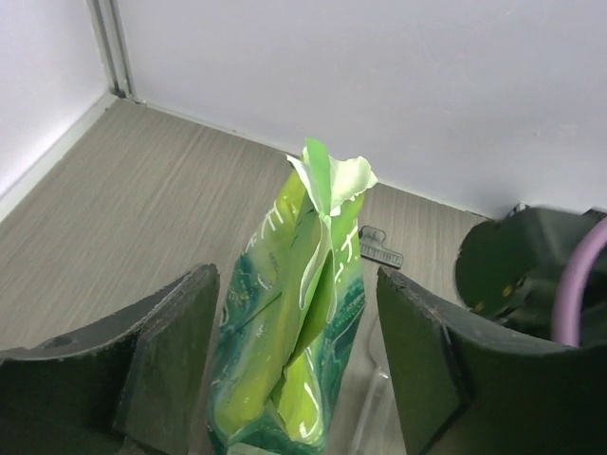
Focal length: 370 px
<question>Where along the depth axis is pixel 167,26, counting from the camera? Measure in cm.</question>
<answer>approximately 54.1 cm</answer>
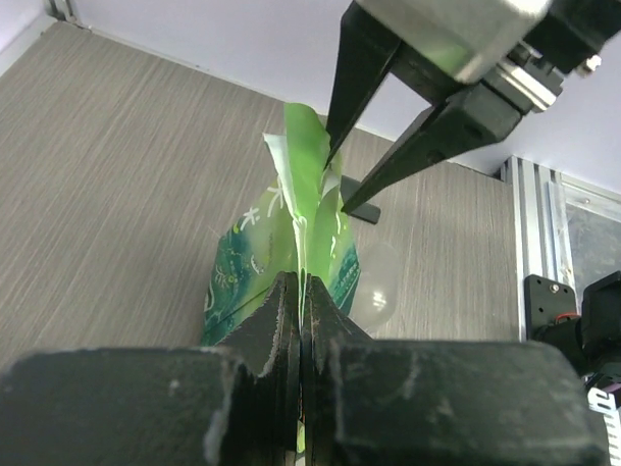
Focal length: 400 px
<question>Where along the depth axis is pixel 613,196, counting from the camera? Measure in cm.</question>
<answer>approximately 65.4 cm</answer>
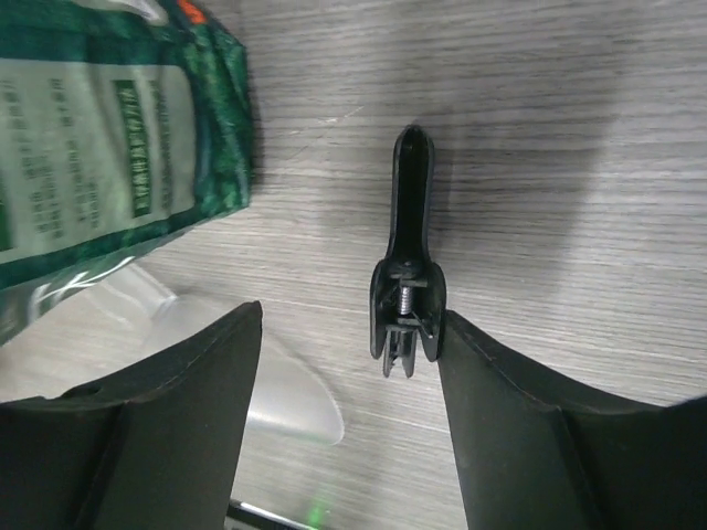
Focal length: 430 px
<question>Where along the depth axis is pixel 291,468, counting from the camera? Measure in cm.</question>
<answer>approximately 29.5 cm</answer>
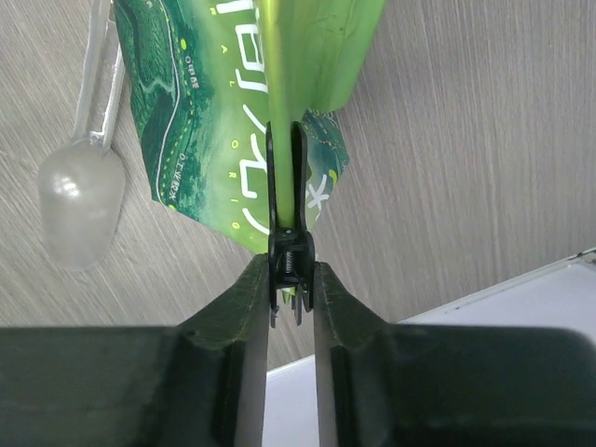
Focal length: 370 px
<question>Where along the depth axis is pixel 538,125, counting from the camera? Measure in cm.</question>
<answer>approximately 37.0 cm</answer>
